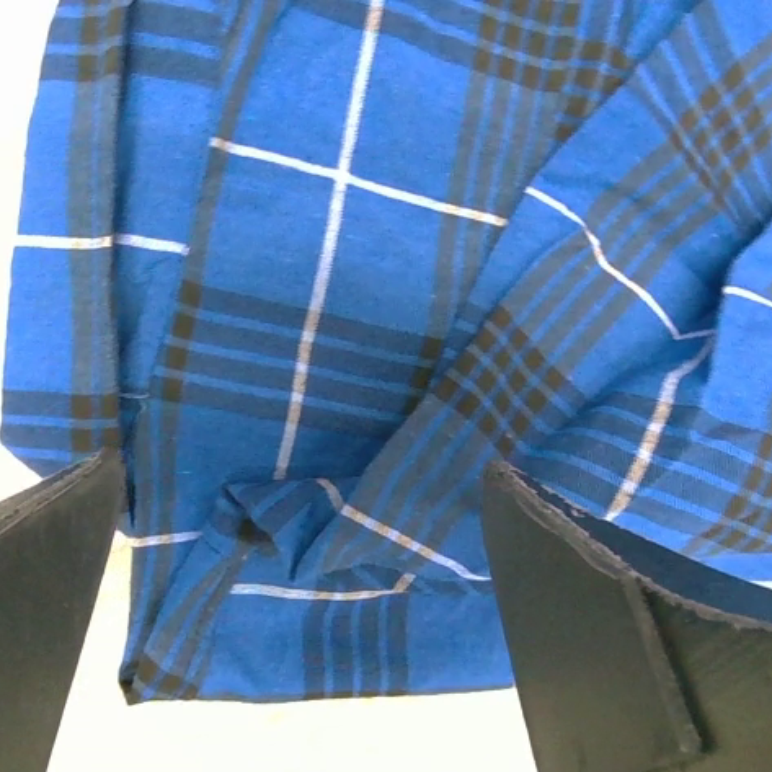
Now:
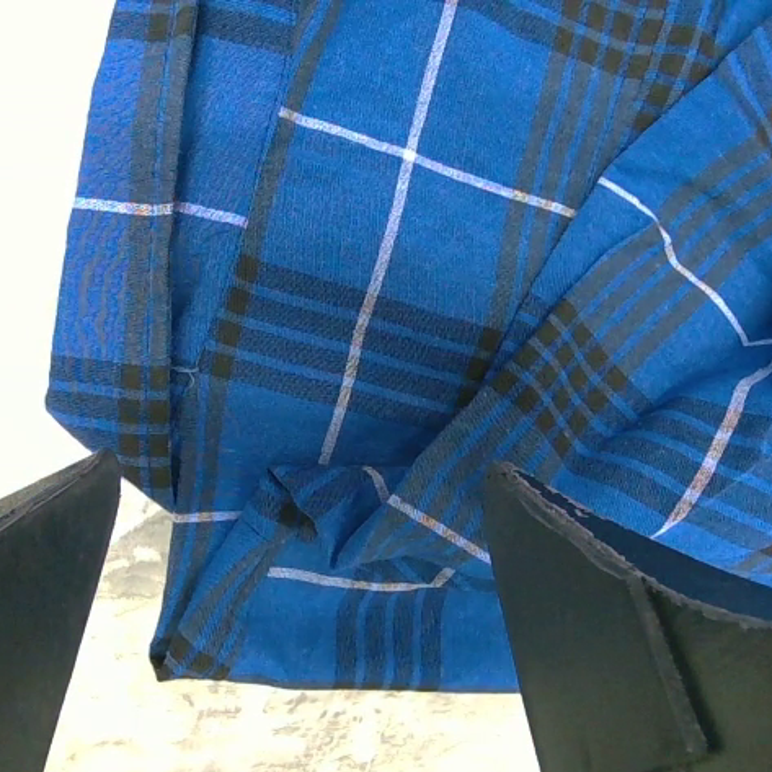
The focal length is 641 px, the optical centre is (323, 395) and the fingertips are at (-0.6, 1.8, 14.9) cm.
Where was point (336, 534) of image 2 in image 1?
[294, 547]
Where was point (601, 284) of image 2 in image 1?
[535, 289]
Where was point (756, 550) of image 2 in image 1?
[697, 535]
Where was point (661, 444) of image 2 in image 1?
[598, 439]
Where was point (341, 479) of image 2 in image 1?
[296, 492]
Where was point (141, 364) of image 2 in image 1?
[90, 394]
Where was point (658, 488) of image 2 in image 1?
[597, 481]
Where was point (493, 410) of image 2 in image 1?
[437, 417]
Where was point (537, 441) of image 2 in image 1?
[481, 443]
